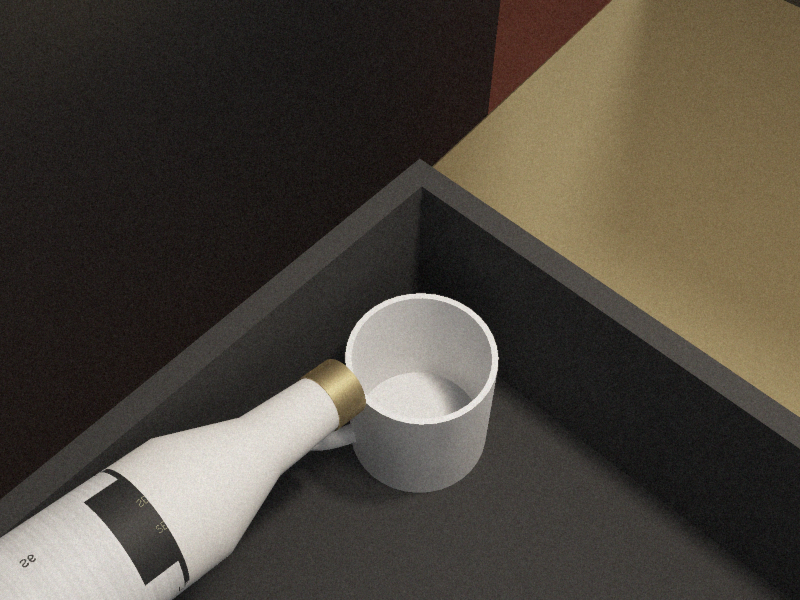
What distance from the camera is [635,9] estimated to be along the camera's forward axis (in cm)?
76.9

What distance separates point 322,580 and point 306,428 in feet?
0.348

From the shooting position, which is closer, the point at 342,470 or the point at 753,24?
the point at 342,470

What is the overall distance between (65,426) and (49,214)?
0.218m

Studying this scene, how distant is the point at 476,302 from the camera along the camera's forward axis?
0.542 meters

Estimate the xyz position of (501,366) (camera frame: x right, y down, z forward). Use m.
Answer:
(0.058, 0.038, 0.569)

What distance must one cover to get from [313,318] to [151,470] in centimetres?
12.9

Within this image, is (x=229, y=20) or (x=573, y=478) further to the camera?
(x=229, y=20)

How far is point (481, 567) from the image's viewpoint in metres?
0.515

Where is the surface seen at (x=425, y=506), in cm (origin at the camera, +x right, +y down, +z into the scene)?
(1.4, 11.0, 53.3)

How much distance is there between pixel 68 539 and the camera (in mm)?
374

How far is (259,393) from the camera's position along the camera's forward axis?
50.3cm

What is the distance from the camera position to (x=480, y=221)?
0.494m

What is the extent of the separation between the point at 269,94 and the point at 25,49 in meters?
0.239

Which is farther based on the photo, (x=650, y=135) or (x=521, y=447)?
(x=650, y=135)

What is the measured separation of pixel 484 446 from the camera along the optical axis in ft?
1.817

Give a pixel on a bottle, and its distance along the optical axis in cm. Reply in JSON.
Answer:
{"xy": [173, 501], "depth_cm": 39.4}

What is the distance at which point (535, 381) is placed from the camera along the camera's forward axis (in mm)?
552
